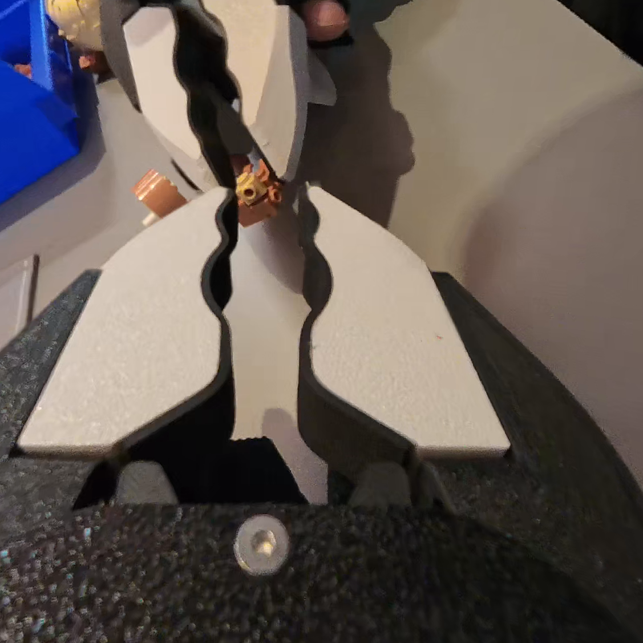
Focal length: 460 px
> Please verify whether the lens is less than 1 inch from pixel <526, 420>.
No
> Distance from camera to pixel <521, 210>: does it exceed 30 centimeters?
No
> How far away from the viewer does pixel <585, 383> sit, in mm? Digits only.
159
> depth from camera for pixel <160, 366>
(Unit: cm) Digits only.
7.4
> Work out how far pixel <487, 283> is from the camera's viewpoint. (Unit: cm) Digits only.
17.9
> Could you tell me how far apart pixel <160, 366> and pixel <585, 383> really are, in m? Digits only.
0.136
